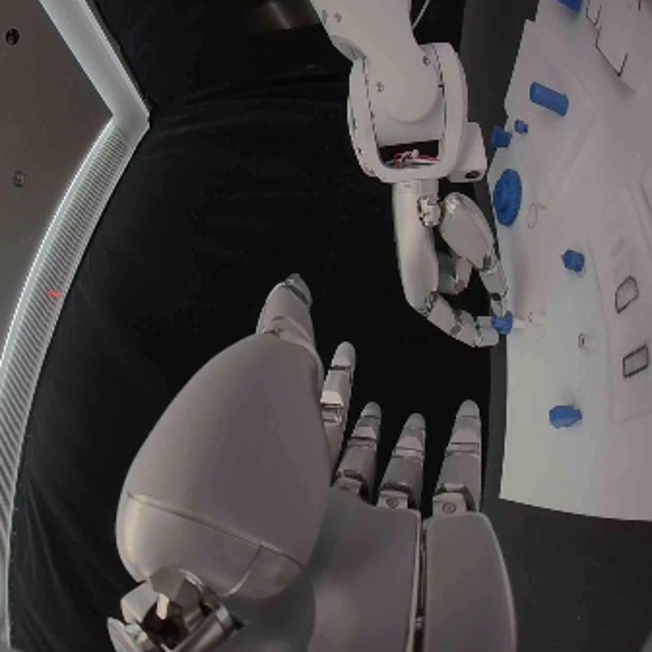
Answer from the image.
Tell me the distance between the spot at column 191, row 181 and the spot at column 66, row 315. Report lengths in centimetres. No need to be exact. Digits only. 77
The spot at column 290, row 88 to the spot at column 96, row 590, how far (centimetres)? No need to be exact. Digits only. 185
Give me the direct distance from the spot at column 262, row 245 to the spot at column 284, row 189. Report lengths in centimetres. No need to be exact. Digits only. 20
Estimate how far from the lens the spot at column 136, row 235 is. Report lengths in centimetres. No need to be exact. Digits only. 91
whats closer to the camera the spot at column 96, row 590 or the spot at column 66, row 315 spot at column 96, row 590
